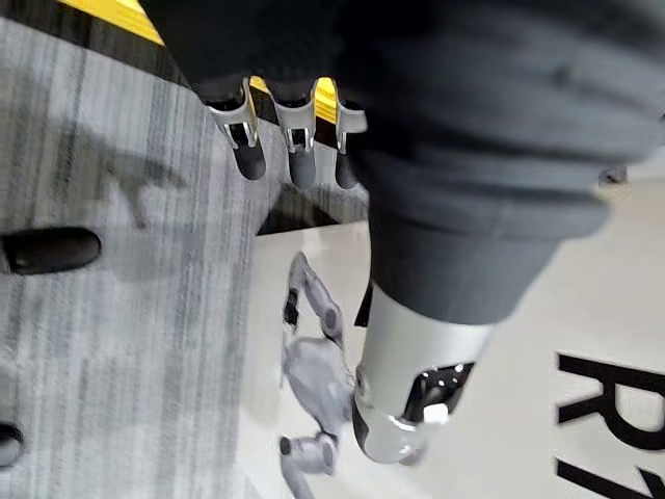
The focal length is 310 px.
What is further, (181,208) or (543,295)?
(181,208)

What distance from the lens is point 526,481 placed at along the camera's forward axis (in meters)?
0.220

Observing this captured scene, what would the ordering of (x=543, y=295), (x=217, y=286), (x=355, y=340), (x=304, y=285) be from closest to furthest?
(x=543, y=295) → (x=355, y=340) → (x=304, y=285) → (x=217, y=286)

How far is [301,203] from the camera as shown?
2.424ft

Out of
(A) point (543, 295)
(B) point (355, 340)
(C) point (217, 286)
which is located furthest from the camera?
(C) point (217, 286)

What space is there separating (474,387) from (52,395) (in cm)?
59.6

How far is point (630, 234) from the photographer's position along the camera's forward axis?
19.9 cm

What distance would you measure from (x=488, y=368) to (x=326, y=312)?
0.228 m

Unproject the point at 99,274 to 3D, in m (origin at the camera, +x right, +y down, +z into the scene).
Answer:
(-0.393, 0.027, 0.510)

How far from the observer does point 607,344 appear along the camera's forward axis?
0.198 metres

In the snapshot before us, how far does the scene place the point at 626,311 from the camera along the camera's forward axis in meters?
0.194

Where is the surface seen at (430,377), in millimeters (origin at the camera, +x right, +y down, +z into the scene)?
(27, 36, 96)

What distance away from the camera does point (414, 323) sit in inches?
3.38

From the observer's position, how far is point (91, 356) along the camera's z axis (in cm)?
50.3

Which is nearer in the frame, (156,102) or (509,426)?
(509,426)

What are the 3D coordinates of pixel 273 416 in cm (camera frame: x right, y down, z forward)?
(-10.9, 25.4, 50.6)

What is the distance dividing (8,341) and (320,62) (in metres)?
0.624

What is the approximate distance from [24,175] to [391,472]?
2.088 feet

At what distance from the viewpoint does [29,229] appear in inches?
18.03

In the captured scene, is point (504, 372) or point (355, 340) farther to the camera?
point (355, 340)

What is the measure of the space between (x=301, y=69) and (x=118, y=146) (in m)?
0.618

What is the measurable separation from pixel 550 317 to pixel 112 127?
676mm

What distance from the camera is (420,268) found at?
0.246 feet
